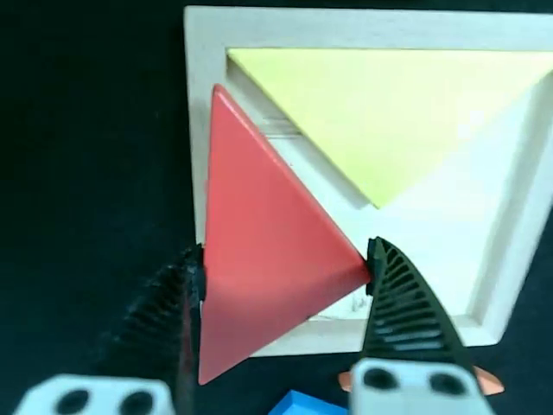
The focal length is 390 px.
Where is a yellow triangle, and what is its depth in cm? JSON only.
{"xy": [386, 112], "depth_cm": 12.3}
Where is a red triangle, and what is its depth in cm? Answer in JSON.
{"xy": [279, 261], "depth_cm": 11.8}
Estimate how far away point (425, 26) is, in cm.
11.4
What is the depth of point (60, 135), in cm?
12.0
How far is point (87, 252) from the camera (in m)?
0.14
